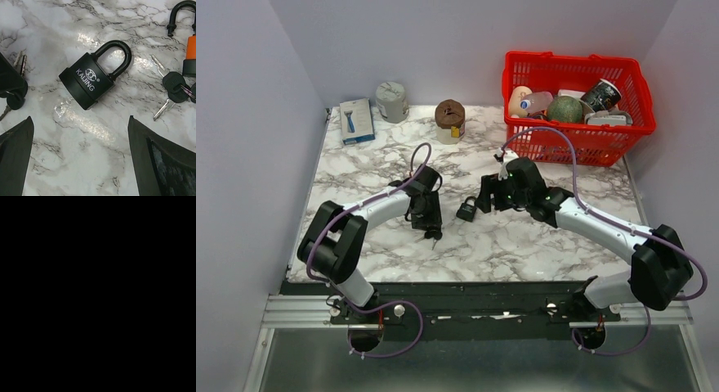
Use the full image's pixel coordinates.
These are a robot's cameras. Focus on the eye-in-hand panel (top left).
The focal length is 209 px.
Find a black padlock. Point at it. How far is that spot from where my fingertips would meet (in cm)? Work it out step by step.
Where the fingertips would meet: at (80, 125), depth ≈ 14.9 cm
Black padlock: at (90, 80), depth ≈ 24.6 cm
Ahead = object depth - fingertip depth = 24.6 - 14.9 = 9.7 cm
Right of the fingertips ≈ 0.8 cm
Down from the fingertips ≈ -3.9 cm
Distance = √(ahead² + right² + down²) = √(9.7² + 0.8² + (-3.9)²) = 10.5 cm
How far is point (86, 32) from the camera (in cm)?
27.5
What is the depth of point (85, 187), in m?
0.281
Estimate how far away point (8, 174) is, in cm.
10.4
